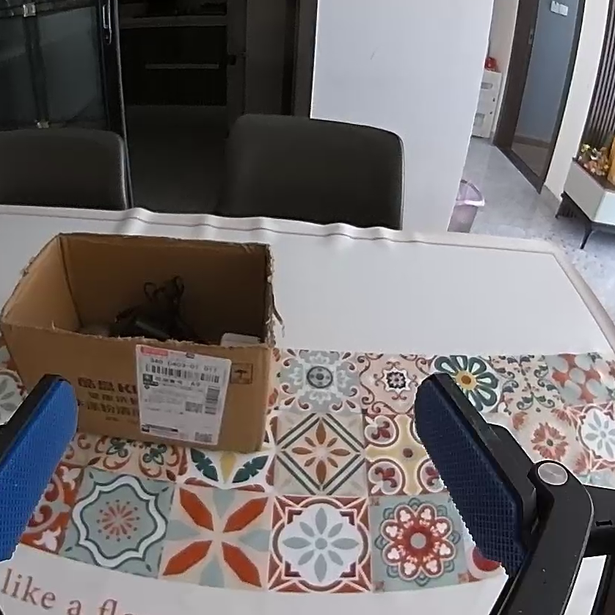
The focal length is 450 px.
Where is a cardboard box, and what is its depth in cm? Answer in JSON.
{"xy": [81, 279], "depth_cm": 49.6}
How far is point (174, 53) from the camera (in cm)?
326.0
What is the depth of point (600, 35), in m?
1.776
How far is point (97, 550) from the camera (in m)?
0.327
